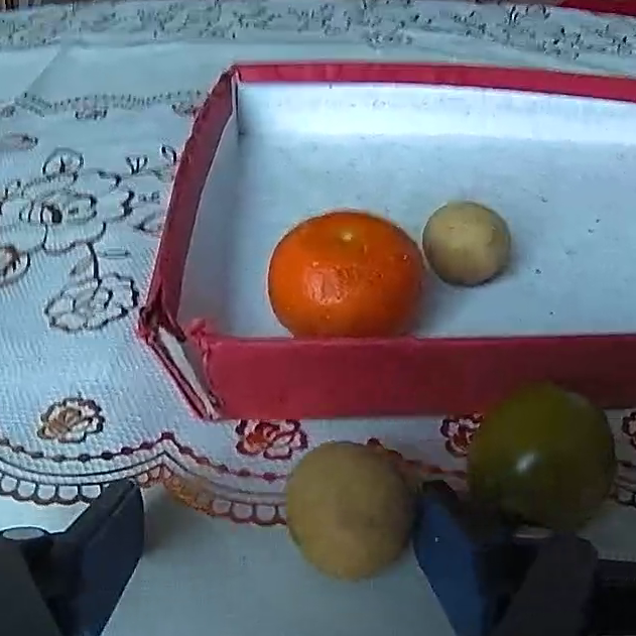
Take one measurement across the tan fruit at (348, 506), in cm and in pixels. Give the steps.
Actual span ≈ 2.8 cm
Edges: (348, 442), (348, 579)
Span in pixels = 579 - 442 = 137 px
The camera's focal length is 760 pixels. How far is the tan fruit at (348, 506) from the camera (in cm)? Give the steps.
Distance from the camera = focal length × actual span / span in pixels = 760 × 2.8 / 137 = 15.5 cm
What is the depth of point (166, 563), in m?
0.158
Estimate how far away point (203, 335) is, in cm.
16.9
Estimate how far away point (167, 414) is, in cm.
19.6
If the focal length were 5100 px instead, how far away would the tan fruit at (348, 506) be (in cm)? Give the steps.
Distance from the camera = focal length × actual span / span in pixels = 5100 × 2.8 / 137 = 104.2 cm
